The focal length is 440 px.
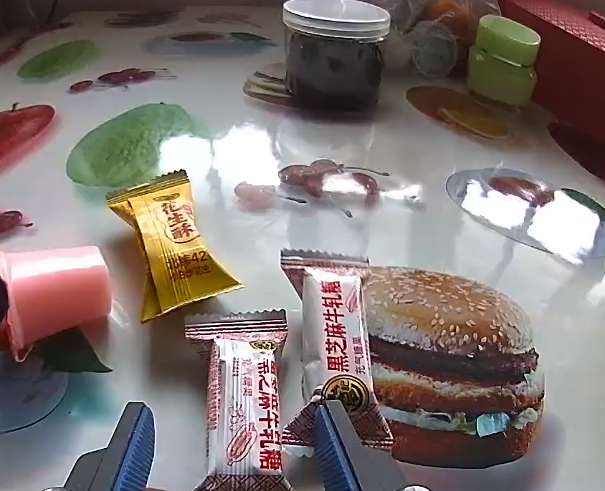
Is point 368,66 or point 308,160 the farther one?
point 368,66

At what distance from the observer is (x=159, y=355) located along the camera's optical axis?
146mm

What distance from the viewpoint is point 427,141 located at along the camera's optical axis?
25.6 cm

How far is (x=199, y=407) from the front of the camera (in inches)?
5.26

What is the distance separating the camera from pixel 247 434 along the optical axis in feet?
0.362

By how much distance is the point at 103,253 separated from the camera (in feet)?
0.588

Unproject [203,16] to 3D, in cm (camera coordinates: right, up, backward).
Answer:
(-9.9, 25.8, -43.4)

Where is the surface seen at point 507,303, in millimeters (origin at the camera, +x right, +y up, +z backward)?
(88, -22, -172)

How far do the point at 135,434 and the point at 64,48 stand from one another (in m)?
0.434

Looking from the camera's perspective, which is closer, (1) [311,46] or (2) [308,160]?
(2) [308,160]

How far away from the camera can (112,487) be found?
2.74 inches

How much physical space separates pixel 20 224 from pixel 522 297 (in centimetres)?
24.2

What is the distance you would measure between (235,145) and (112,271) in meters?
0.104

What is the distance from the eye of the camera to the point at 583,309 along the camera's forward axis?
17.3 cm

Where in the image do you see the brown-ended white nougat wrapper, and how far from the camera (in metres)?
[244,421], 0.113 metres

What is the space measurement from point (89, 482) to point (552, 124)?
36.4cm

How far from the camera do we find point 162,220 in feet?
0.549

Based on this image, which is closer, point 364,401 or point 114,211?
point 364,401
